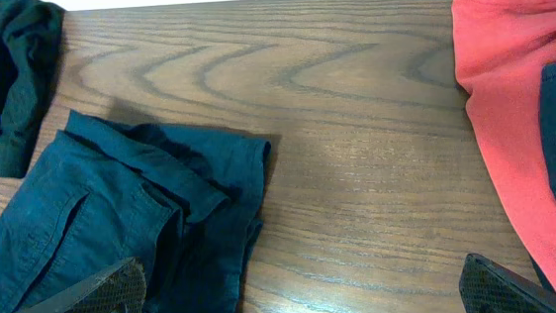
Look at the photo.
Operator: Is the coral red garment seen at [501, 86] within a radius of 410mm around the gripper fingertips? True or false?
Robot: true
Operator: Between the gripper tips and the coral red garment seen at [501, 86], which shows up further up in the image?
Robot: the coral red garment seen at [501, 86]
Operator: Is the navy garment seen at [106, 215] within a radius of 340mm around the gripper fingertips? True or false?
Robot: true
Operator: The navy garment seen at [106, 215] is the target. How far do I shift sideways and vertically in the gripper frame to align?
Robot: 181mm left, 95mm down
